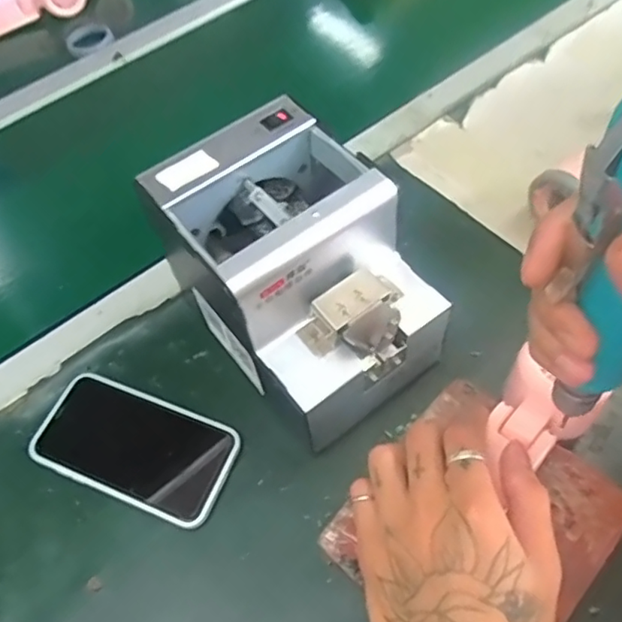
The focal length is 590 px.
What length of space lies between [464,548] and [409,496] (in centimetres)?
3.8

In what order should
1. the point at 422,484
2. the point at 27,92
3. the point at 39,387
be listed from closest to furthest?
1. the point at 422,484
2. the point at 39,387
3. the point at 27,92

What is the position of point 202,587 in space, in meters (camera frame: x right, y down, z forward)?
(-0.070, 0.179, 0.381)

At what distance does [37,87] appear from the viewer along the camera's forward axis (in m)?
0.707

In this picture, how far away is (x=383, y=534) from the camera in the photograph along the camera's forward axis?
1.030 ft

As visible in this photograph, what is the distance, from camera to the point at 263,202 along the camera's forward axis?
0.382 meters

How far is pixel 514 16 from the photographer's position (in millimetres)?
1042

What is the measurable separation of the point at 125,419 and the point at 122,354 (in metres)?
0.060

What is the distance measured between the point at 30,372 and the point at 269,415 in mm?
201

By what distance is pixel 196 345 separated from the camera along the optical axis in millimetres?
480

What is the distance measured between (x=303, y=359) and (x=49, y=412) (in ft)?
0.704

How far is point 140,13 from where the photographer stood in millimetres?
1121

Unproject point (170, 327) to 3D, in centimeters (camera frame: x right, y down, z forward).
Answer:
(-11.7, 1.3, 49.3)

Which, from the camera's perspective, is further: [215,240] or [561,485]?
[215,240]

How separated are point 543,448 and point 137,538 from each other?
0.892 ft

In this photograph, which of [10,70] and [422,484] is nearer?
[422,484]

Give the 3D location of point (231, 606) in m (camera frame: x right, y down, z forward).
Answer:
(-0.050, 0.188, 0.375)

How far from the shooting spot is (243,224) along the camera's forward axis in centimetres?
42.7

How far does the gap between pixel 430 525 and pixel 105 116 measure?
0.865 metres

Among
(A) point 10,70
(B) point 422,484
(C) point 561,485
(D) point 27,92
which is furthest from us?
(A) point 10,70

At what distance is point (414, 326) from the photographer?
0.393 m

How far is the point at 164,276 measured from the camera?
0.508m

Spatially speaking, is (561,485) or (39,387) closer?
(561,485)
